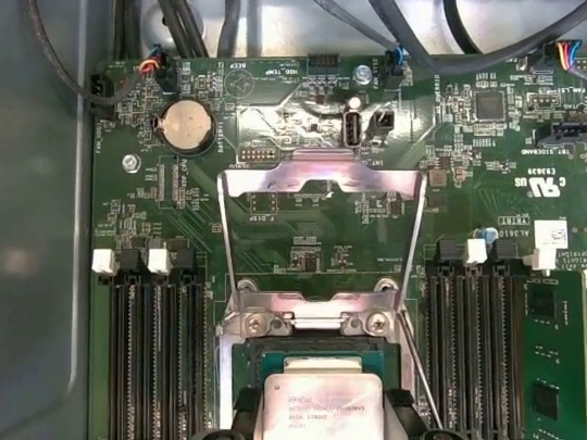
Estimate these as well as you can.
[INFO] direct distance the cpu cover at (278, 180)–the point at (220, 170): 2.4 centimetres
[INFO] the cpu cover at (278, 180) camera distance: 17.3 centimetres
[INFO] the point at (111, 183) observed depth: 17.6 centimetres
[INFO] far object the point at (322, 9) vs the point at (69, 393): The point at (322, 9)
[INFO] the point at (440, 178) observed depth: 17.2 centimetres
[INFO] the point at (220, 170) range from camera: 17.6 centimetres
